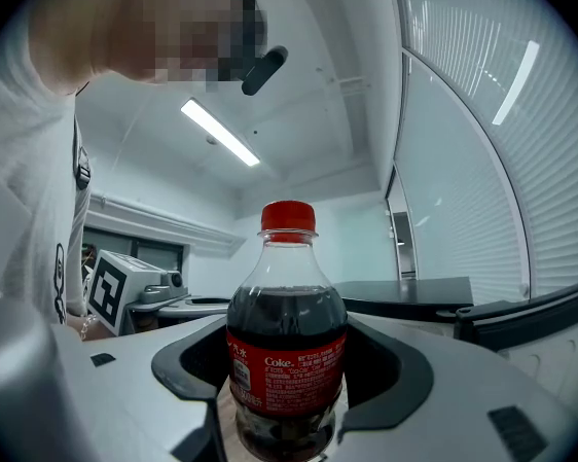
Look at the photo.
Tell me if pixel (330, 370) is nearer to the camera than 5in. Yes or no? Yes
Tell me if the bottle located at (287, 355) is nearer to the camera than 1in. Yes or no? No
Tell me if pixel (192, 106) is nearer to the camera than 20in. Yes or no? No
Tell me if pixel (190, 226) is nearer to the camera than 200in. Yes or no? Yes
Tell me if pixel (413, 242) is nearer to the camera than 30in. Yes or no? No
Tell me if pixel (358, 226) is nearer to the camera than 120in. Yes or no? Yes
